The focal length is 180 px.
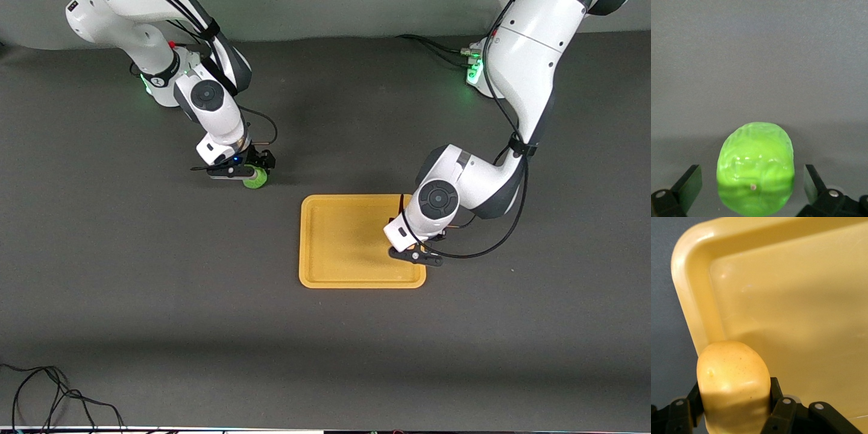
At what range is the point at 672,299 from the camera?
0.176 meters

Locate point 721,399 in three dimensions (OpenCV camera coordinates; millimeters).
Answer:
(-27, 52, 121)

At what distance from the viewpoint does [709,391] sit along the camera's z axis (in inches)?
4.82

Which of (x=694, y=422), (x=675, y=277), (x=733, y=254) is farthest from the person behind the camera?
(x=733, y=254)

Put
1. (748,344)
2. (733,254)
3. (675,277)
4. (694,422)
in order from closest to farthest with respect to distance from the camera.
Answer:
(694,422), (675,277), (733,254), (748,344)

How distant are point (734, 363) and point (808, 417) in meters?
0.060

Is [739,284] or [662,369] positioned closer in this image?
[739,284]

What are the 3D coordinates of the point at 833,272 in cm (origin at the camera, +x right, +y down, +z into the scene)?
(7.2, -5.2, 17.6)

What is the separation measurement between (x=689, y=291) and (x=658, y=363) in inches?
4.09

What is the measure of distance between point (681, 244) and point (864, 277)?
0.173 meters

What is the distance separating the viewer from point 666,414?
0.347ft

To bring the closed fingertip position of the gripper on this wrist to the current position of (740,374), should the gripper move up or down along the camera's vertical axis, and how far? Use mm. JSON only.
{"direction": "up", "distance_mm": 29}

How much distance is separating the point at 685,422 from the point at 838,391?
18.0 cm

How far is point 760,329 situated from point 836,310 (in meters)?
0.081

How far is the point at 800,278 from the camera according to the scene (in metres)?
0.176

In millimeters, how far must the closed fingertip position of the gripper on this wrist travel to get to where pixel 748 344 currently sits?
52

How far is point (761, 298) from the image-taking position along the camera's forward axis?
0.178 metres

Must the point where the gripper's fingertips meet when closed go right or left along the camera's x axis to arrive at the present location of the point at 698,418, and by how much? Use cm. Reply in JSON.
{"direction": "left", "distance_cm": 2.6}

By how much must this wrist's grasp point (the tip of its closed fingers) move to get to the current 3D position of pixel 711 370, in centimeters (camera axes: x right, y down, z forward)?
(-1.5, -3.1, -3.7)

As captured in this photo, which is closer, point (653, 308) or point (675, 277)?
point (675, 277)

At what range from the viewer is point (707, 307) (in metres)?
0.162

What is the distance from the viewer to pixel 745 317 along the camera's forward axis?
0.182 metres

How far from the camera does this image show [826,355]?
0.645ft

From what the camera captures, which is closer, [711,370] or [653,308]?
[711,370]

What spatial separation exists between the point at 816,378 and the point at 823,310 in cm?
7.8

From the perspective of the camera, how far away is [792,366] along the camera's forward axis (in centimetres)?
19.8

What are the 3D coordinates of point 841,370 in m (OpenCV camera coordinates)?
(0.093, 0.051, 0.202)
